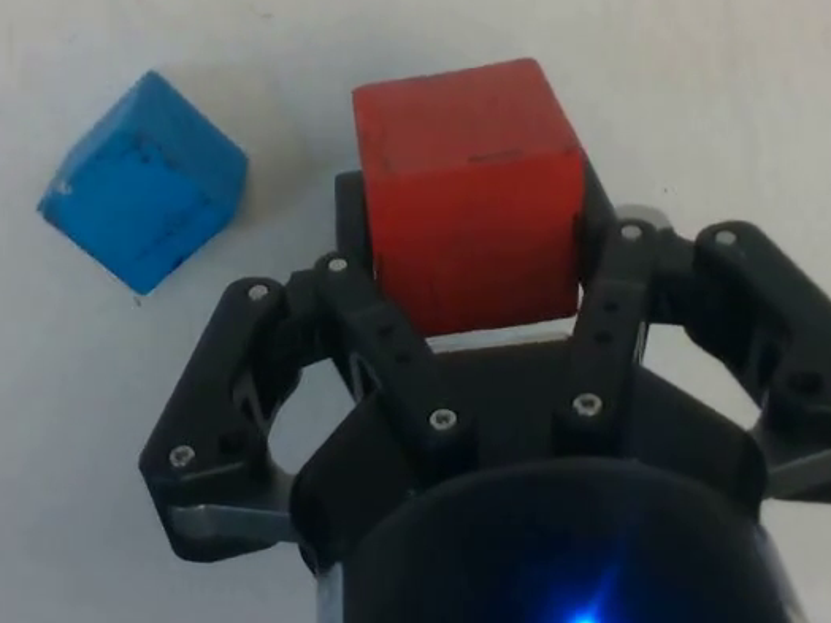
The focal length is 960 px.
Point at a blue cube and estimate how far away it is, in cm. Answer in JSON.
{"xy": [143, 181], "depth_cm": 33.0}
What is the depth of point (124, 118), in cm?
33.0
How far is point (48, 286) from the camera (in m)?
0.41
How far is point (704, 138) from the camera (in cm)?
37.2
